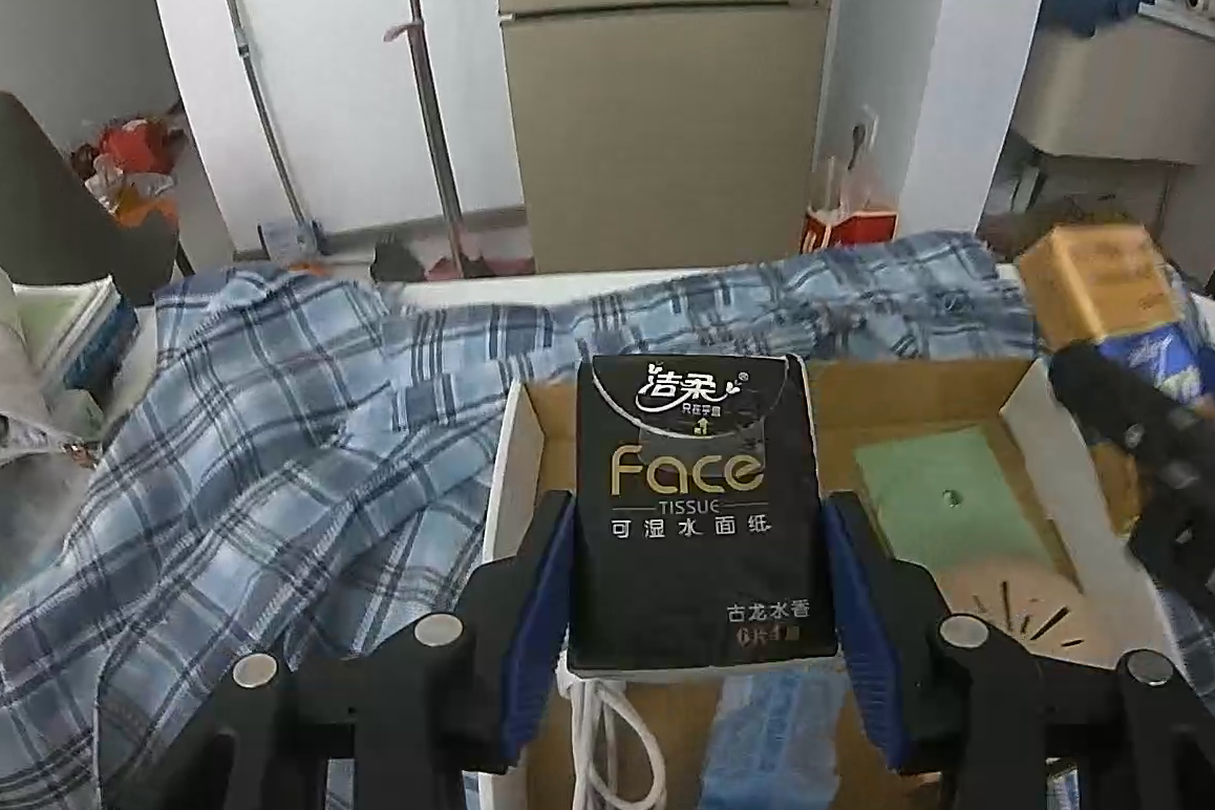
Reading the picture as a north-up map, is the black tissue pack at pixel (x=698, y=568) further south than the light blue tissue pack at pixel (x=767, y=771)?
No.
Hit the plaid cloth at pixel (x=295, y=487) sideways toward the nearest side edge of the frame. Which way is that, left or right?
Left.
